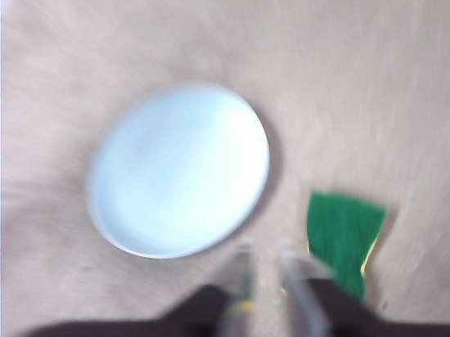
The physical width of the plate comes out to 20.1 centimeters.
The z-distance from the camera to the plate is 41.3 centimeters.
